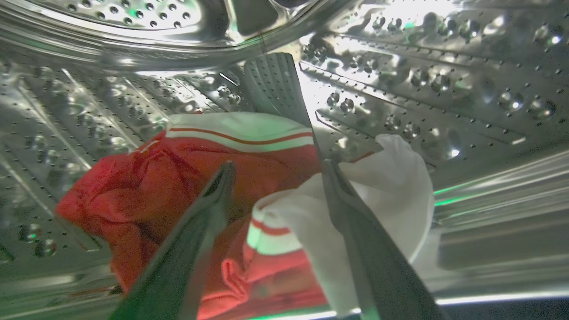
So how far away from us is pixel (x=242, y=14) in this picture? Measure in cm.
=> 27.4 centimeters.
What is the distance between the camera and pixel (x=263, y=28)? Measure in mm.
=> 293 millimeters.
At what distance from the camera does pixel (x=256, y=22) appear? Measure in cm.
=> 28.5 centimeters.
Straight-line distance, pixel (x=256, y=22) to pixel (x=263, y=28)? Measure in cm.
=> 1.3 centimeters.
